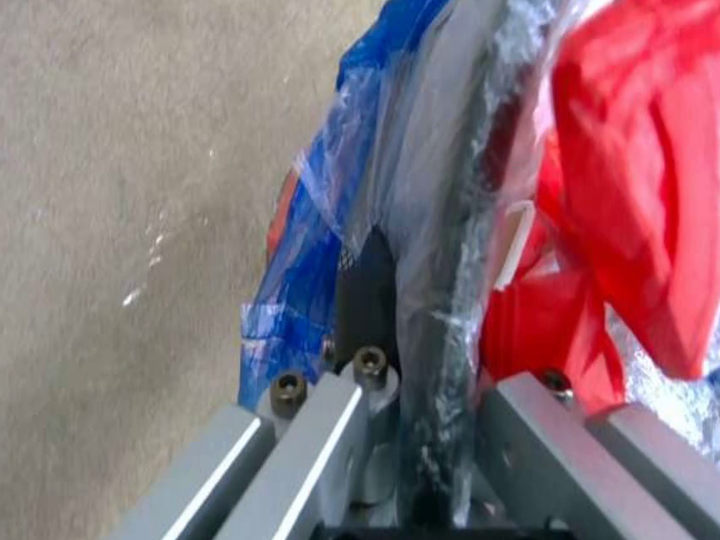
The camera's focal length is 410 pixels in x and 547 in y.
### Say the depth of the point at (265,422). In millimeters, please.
approximately 83 mm

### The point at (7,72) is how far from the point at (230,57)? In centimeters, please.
approximately 17.2 cm

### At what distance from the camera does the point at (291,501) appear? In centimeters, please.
approximately 6.4 cm

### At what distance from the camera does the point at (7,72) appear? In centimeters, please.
approximately 29.1 cm

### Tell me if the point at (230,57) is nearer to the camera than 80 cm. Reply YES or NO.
YES

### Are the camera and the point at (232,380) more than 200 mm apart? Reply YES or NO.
YES

